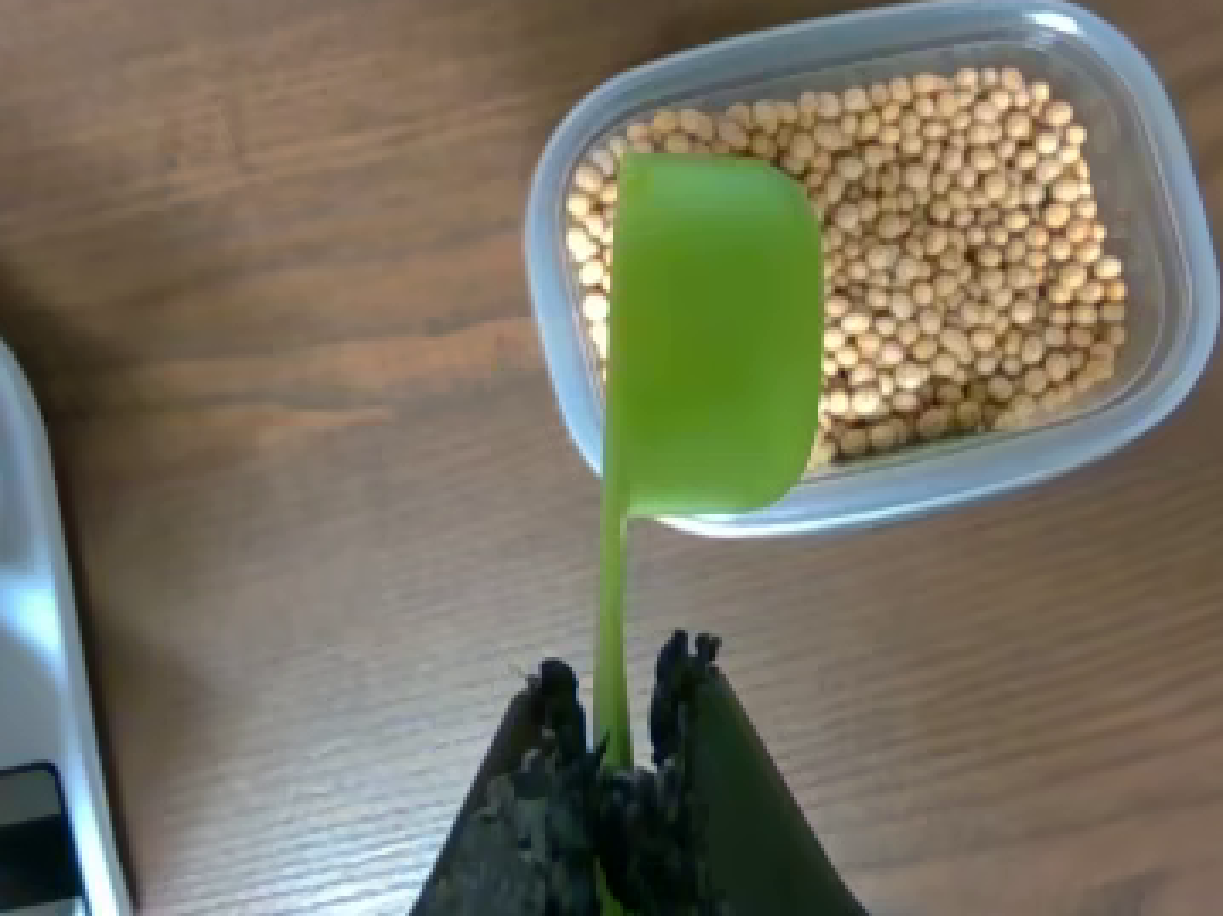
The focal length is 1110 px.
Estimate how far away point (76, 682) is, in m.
0.306
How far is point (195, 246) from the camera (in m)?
0.337
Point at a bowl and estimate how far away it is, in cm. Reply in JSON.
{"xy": [1033, 32], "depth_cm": 27.2}
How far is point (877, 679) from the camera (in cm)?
32.1
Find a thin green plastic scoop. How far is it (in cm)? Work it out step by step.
Pixel: (717, 226)
Edges: (603, 458), (801, 467)
Size in pixels = sqrt((801 - 603)^2 + (467 - 458)^2) = 198 px
Actual size: about 2.1 cm
Distance = focal length * actual size / size in pixels = 1110 * 2.1 / 198 = 11.8 cm
